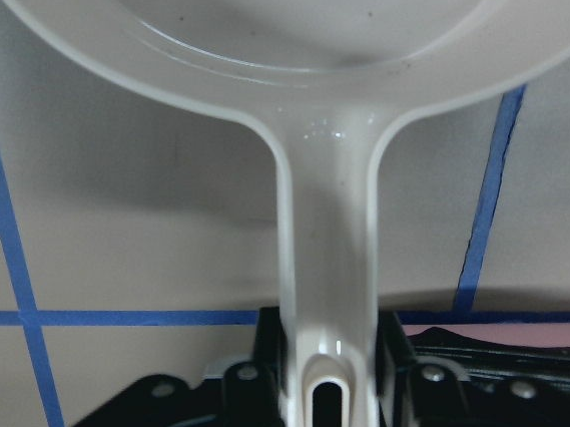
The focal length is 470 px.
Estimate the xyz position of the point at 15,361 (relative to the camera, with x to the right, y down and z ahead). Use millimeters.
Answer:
(-153, 84, 267)

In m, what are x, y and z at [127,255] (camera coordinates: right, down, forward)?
(-0.081, 0.021, 0.242)

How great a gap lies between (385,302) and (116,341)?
15.2 centimetres

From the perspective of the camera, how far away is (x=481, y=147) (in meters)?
0.225

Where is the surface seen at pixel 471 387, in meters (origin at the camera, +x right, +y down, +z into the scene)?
(0.042, 0.039, 0.103)

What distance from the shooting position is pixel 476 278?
0.837 feet

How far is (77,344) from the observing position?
26.4cm

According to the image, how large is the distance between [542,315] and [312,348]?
0.181m

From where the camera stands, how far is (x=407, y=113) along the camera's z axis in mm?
144

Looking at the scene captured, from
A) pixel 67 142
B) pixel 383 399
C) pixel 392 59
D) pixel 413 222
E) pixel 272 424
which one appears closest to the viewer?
pixel 272 424

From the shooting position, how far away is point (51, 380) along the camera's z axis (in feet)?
0.897

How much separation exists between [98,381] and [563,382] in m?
0.247

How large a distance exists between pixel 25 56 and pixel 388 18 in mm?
154

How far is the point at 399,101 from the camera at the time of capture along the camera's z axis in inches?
5.89

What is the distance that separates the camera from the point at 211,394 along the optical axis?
0.107 meters

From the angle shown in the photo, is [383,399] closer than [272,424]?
No

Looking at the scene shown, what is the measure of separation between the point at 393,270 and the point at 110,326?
15.8cm

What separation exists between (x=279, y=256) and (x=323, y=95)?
0.058 meters

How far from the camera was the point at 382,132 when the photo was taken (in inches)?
5.71

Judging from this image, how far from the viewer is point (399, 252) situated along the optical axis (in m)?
0.247

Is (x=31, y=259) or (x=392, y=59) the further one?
(x=31, y=259)

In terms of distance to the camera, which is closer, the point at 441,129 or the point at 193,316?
the point at 441,129

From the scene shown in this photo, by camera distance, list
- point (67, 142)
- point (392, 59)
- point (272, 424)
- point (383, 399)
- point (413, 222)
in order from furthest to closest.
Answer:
point (413, 222) → point (67, 142) → point (392, 59) → point (383, 399) → point (272, 424)
